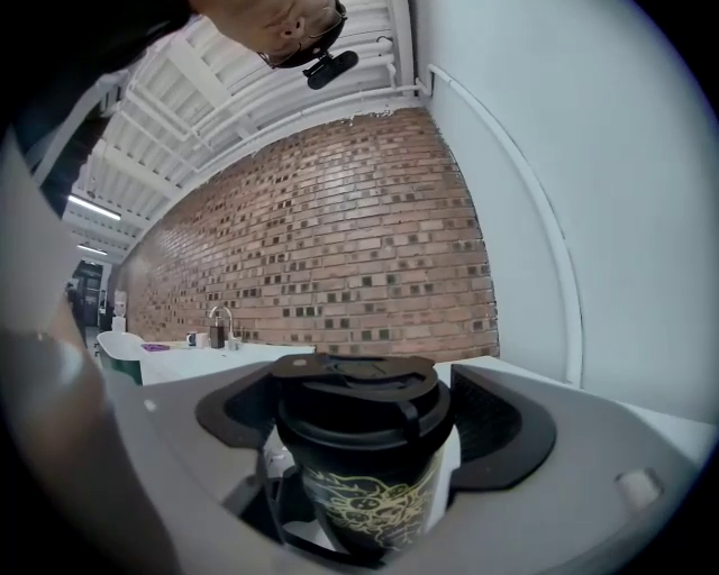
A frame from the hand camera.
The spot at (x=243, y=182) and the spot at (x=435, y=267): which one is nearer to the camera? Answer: the spot at (x=435, y=267)
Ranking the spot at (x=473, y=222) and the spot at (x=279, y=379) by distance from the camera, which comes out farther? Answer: the spot at (x=473, y=222)
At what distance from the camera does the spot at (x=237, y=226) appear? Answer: 1.007 m
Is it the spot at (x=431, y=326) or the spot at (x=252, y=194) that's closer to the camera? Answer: the spot at (x=431, y=326)
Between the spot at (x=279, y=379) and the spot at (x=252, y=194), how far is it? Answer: 1.415 m
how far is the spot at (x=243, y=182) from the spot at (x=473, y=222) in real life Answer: 1.659 m
